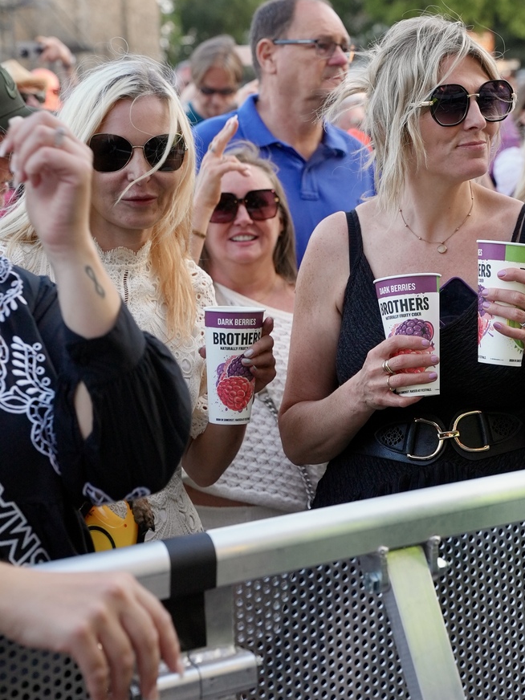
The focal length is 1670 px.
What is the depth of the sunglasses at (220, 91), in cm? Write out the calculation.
Edges: (198, 90), (236, 92)
Real size ≈ 13.3 cm
Size in the image = √((236 − 198)² + (92 − 90)²) = 38 px
Distance from the camera = focal length × real size / size in the image = 1670 × 13.3 / 38 = 584.5 cm
